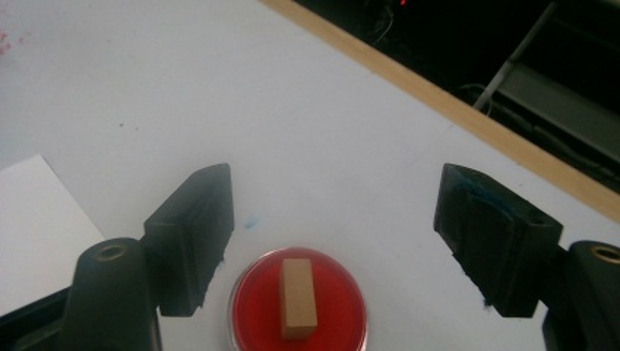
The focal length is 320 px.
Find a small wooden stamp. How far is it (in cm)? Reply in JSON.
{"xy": [297, 299], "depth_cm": 15.7}
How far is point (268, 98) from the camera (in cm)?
32.6
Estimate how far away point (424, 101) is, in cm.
42.1
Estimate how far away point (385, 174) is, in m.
0.288
